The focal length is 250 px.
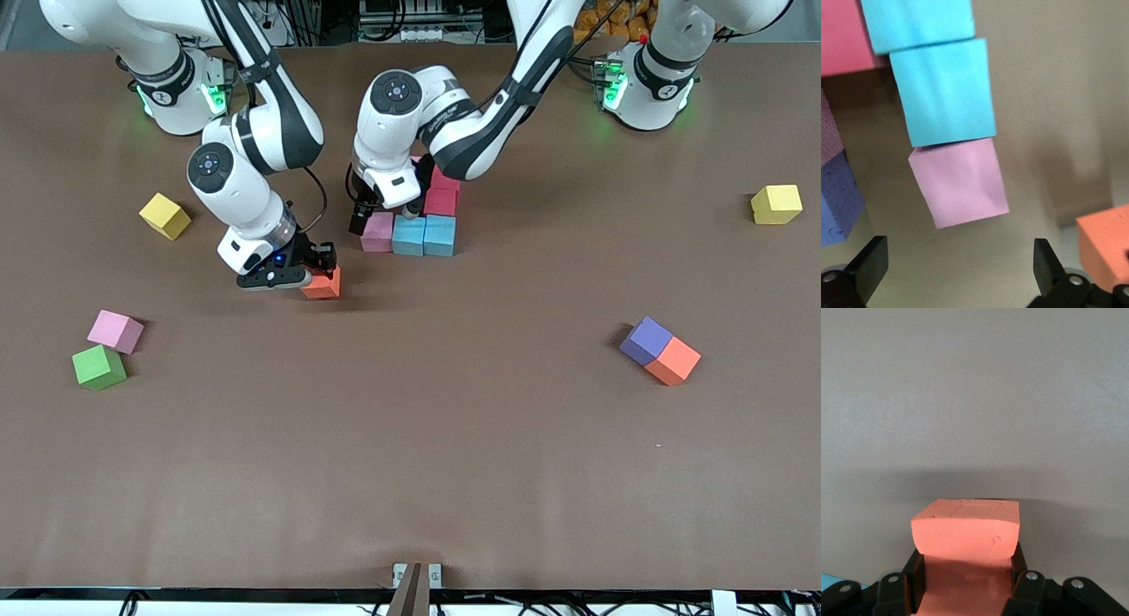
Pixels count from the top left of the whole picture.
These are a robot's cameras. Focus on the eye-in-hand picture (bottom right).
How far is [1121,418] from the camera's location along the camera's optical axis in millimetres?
189

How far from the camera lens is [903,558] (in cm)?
24.9

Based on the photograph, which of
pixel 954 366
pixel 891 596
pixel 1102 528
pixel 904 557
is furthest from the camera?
pixel 904 557

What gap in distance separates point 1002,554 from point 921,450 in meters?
0.138

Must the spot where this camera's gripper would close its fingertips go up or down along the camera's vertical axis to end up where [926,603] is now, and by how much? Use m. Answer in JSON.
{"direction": "down", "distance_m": 0.020}

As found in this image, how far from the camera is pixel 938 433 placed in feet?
0.757

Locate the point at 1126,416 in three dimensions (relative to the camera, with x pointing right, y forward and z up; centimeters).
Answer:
(11.8, 18.8, 3.6)

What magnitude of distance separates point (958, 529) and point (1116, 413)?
0.153 metres

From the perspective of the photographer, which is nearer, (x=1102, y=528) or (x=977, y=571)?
(x=977, y=571)

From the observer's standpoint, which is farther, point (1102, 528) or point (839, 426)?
point (839, 426)

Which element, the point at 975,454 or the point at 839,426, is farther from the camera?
the point at 839,426

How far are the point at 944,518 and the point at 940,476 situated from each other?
0.103 m

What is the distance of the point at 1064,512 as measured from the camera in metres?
0.205

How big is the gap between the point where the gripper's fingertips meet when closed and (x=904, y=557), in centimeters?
11.4

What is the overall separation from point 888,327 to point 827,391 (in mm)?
93

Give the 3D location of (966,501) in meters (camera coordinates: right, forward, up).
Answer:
(-0.006, 0.192, -0.030)

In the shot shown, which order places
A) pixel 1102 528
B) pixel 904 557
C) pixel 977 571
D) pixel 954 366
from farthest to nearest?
pixel 904 557 → pixel 954 366 → pixel 1102 528 → pixel 977 571

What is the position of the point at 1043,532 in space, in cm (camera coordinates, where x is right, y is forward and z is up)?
(5.9, 21.1, -6.1)

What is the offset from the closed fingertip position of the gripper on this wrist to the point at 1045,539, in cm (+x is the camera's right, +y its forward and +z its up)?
(6.5, 4.7, -0.6)

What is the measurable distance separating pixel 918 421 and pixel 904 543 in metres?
0.120

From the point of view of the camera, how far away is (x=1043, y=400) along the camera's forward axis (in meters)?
0.204

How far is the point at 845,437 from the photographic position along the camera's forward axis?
0.848 feet

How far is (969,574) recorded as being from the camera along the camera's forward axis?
0.438 ft

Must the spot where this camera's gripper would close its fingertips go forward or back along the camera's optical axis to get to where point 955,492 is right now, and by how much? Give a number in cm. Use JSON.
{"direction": "forward", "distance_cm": 6.6}

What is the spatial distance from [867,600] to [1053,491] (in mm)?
154

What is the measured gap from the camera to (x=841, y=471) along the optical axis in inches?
10.35

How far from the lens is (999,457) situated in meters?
0.217
